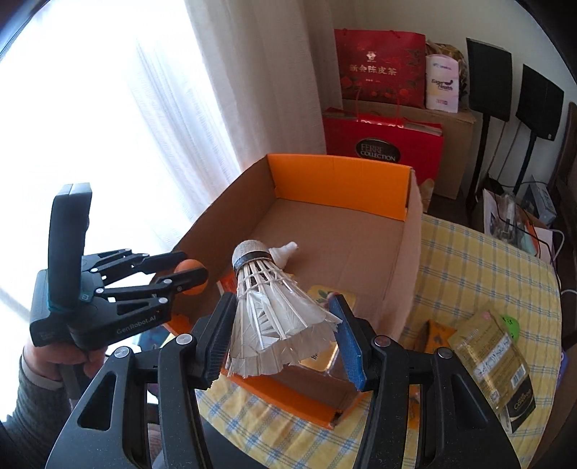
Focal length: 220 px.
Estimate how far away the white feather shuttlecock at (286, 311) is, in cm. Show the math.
Physical span ≈ 4.4 cm
Endpoints: (236, 308), (332, 314)
Span in pixels = √((332 - 236)² + (314 - 308)²) = 96 px
Distance = focal length × physical span / span in pixels = 220 × 4.4 / 96 = 10.1 cm
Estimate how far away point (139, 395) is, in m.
0.051
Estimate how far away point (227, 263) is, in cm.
33.5
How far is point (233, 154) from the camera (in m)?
0.331
